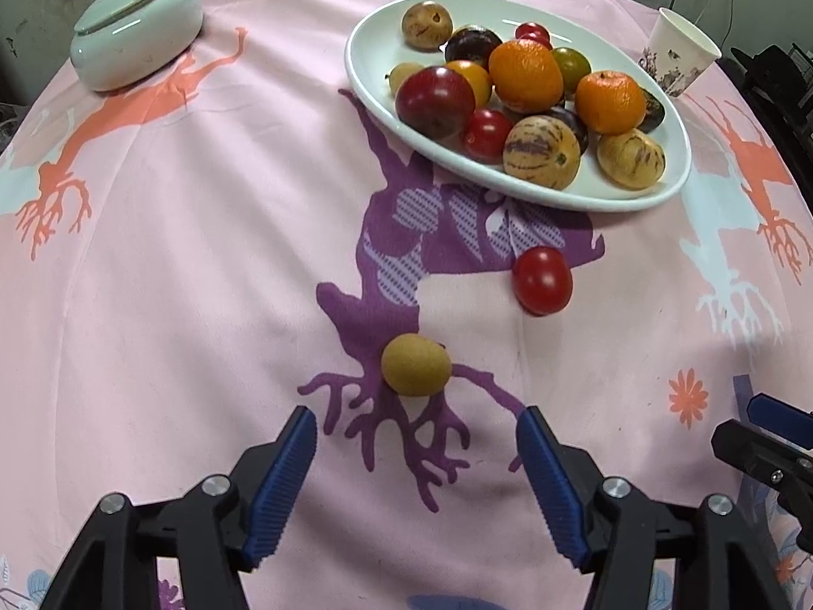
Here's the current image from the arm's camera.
1. How much jaw opening does the small brown longan require, in m? Round it. Digits only.
0.03
2. Which is nearest the camera out of the red tomato and the paper cup?
red tomato
